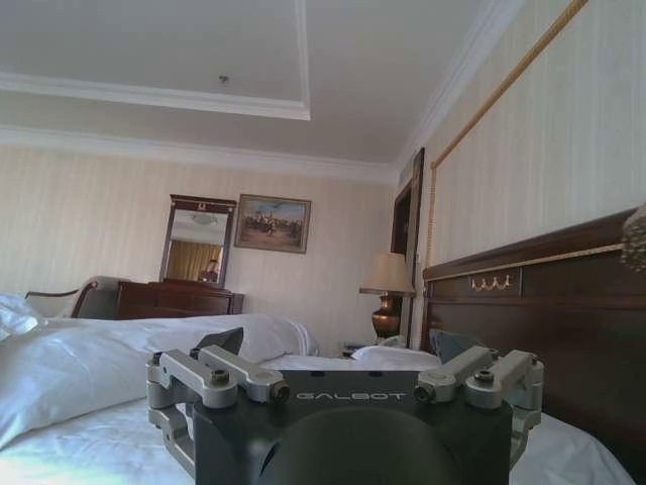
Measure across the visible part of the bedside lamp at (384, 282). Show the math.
Physical span ~ 56.0 cm
Edge pixels: (376, 256), (398, 327)
Apparent span = sqrt((398 - 376)**2 + (327 - 256)**2) = 74 px
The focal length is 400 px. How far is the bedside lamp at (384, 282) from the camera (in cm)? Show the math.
Depth = focal length * physical span / apparent span = 400 * 56.0 / 74 = 302.7 cm
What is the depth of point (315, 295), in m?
4.293
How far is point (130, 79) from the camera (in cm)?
336.0
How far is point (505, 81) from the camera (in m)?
1.763
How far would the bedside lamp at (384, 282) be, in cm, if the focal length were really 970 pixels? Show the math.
Depth = focal length * physical span / apparent span = 970 * 56.0 / 74 = 734.1 cm
